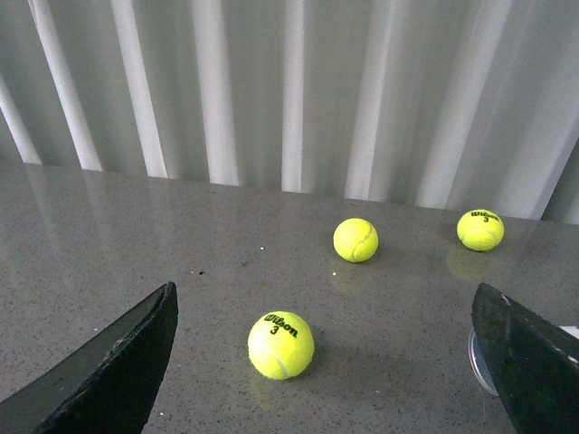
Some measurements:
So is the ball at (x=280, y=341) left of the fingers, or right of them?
left
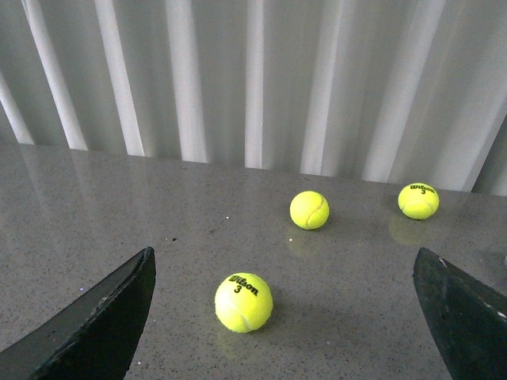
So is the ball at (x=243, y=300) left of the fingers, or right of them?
left
